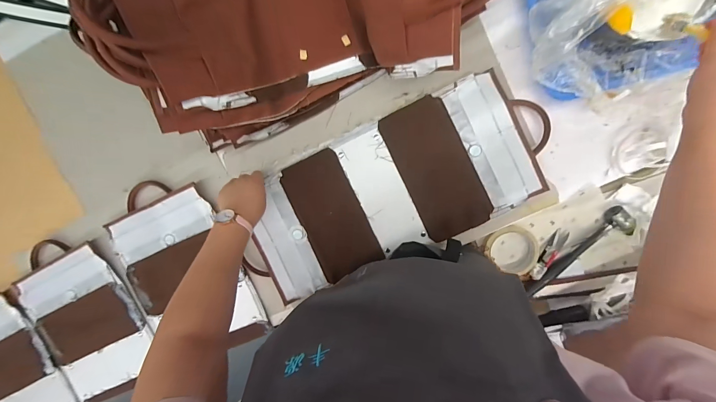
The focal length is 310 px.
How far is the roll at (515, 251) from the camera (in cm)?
57.6
